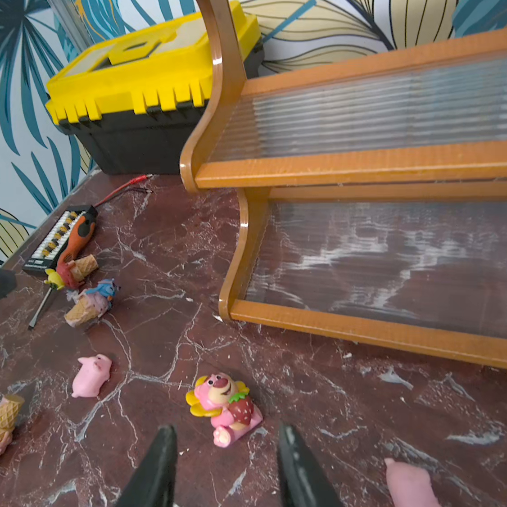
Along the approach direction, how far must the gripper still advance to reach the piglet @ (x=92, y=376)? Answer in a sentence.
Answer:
Along where the gripper points, the separation between its tips and the piglet @ (x=92, y=376) is 18.6 centimetres.
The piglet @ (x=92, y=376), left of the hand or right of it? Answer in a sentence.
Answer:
The piglet @ (x=92, y=376) lies to the gripper's left.
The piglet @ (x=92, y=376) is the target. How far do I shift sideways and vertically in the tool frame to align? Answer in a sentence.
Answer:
The alignment correction needed for the piglet @ (x=92, y=376) in the tool frame is 14.8 centimetres left and 16.4 centimetres down.
